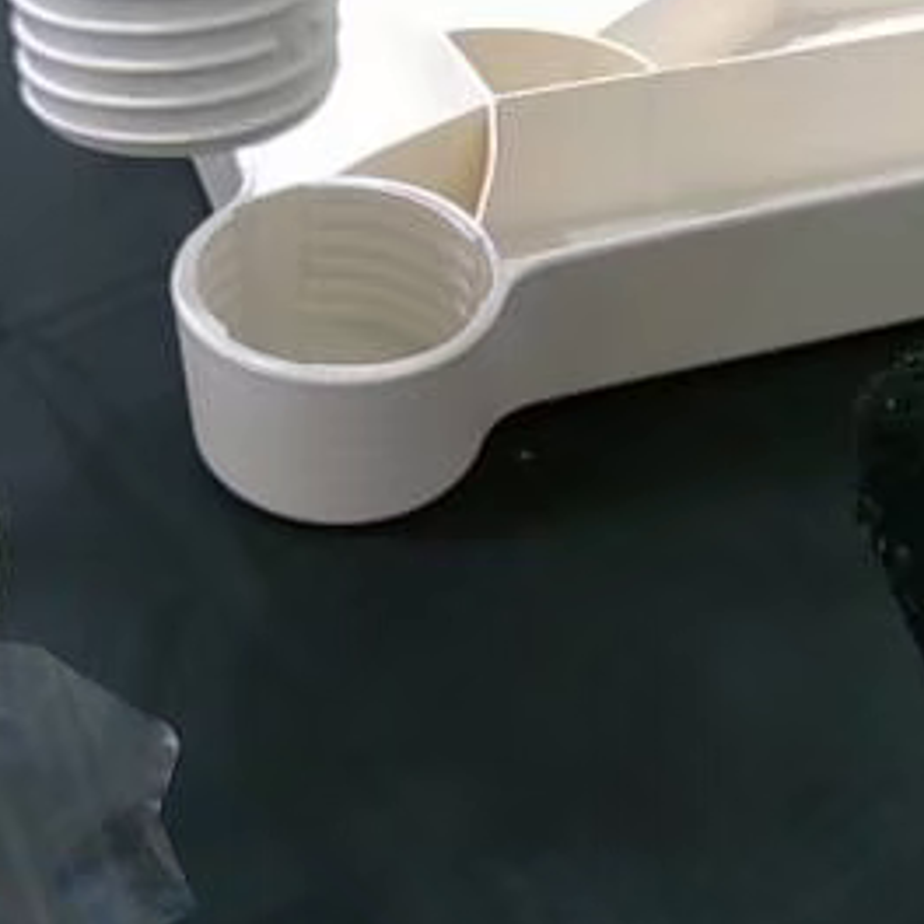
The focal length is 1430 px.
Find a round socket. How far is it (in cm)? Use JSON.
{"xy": [337, 281], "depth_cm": 25.9}
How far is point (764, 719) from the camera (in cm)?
21.3
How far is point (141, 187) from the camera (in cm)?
32.4
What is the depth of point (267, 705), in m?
0.217
